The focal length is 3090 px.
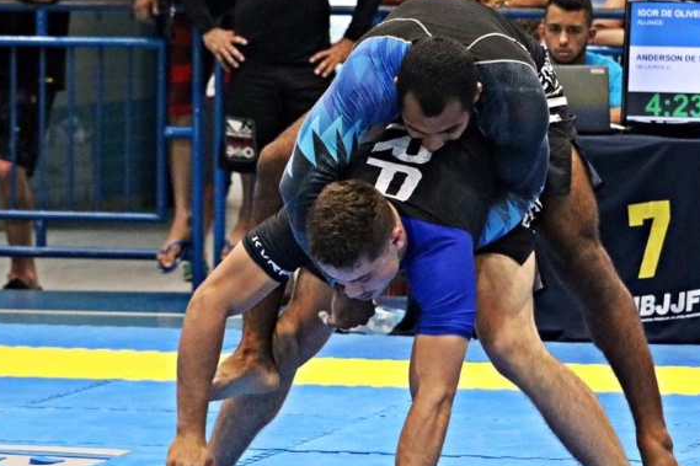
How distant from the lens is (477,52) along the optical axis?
7.65 m

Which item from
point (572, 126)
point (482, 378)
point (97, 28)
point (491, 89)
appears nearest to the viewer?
point (491, 89)

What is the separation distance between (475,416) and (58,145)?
1001 cm

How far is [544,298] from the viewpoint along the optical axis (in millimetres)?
13720

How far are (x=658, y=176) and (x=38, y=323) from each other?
3.13 metres

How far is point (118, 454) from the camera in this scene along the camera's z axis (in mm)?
9937

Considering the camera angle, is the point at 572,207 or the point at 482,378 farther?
the point at 482,378

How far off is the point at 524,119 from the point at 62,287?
31.2 ft

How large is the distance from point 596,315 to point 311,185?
128 centimetres

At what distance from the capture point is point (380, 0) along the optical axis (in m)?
14.3

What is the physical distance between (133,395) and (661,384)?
6.89 feet

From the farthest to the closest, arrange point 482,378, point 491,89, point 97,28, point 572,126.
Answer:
point 97,28, point 482,378, point 572,126, point 491,89

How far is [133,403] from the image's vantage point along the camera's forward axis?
37.8ft

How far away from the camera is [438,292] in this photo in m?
7.25

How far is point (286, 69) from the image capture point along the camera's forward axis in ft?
46.4

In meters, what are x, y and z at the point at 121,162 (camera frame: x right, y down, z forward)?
(-1.58, -0.48, 21.38)

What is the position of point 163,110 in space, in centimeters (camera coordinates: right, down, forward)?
(-91, -60, 1512)

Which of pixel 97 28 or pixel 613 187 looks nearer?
pixel 613 187

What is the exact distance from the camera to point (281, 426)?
10.8m

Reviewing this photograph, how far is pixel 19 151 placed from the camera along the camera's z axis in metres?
15.9

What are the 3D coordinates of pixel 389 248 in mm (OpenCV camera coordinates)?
(89, 36, 7003)

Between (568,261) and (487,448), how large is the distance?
5.96 ft
